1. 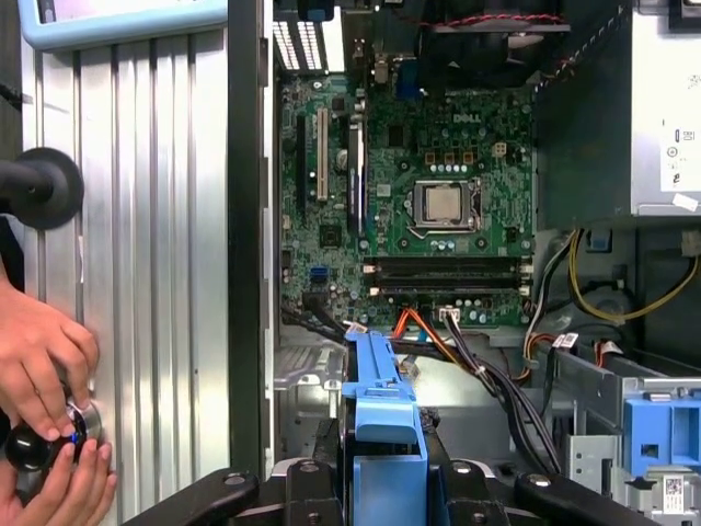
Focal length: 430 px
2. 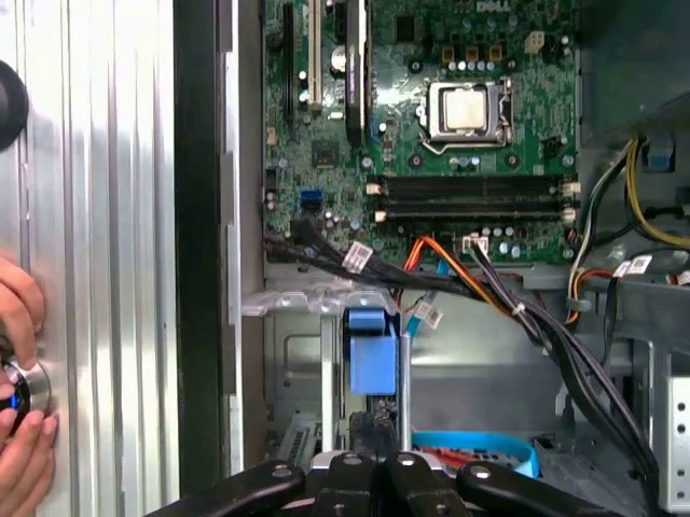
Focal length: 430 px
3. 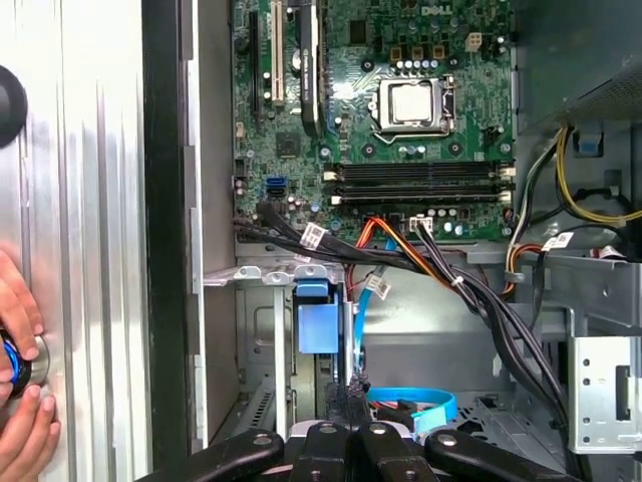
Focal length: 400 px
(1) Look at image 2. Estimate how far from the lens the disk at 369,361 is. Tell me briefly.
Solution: About 19.9 cm from the camera.
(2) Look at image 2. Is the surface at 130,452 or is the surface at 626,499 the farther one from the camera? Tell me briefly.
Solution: The surface at 130,452 is more distant.
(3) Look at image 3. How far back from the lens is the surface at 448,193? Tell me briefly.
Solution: The camera is 33.9 cm from the surface at 448,193.
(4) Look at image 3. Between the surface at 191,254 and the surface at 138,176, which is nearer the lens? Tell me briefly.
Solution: That would be the surface at 191,254.
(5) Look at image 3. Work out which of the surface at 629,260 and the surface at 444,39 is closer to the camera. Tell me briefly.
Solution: The surface at 629,260, I think.
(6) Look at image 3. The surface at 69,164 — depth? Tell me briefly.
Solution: About 38.0 cm from the camera.
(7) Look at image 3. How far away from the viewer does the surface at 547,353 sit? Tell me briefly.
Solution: It's roughly 35.2 cm from the lens.
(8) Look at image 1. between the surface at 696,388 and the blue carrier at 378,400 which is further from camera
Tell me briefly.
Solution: It would be the surface at 696,388.
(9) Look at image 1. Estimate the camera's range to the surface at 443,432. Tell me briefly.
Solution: Around 44.1 cm.
